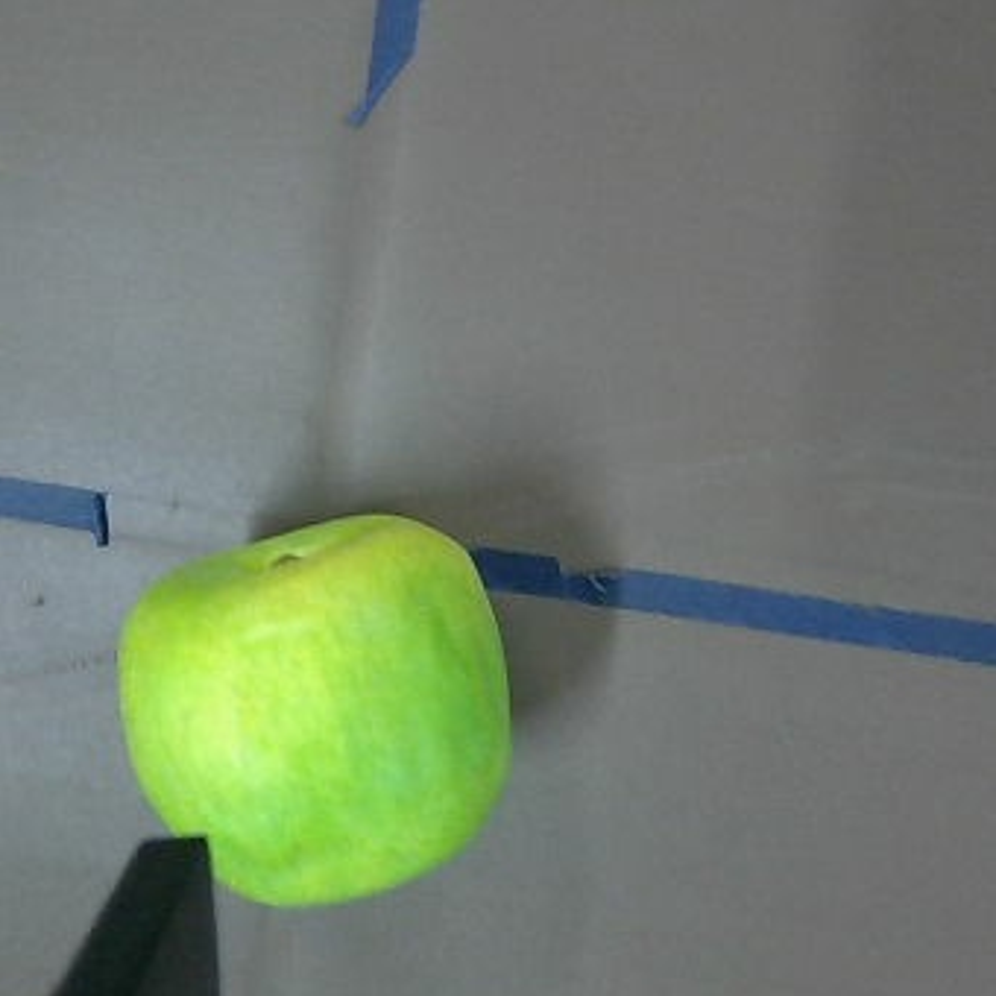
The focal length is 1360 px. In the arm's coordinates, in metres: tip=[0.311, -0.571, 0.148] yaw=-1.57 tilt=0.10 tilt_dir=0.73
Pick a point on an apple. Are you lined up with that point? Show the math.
Apple: pixel (314, 675)
Going straight down, the gripper lands at: (619, 590)
Error right in the picture ≈ -0.057 m
Error up in the picture ≈ -0.002 m
Picture right, in the arm's axes = (cos(yaw), sin(yaw)) = (cos(-1.57), sin(-1.57)) = (0.001, -1.000)
Picture up, in the arm's axes = (-sin(yaw), cos(yaw)) = (1.000, 0.001)
Move = error right · picture right + error up · picture up = -0.057 · (0.001, -1.000) + (-0.002) · (1.000, 0.001) = (-0.002, 0.057) m
Goal = tip + move = (0.311, -0.571) + (-0.002, 0.057) = (0.309, -0.514) m
Length of the move = √((-0.002)² + 0.057²) = 0.057 m
Lined up (within 0.02 m)? 0.057 ≥ 0.02, so no
